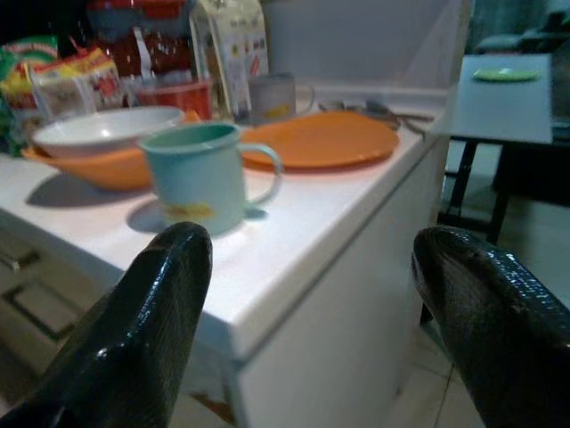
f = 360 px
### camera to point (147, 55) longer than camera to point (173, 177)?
yes

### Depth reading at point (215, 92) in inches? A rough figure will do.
It's roughly 27 inches from the lens.

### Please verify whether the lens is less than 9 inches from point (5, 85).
no

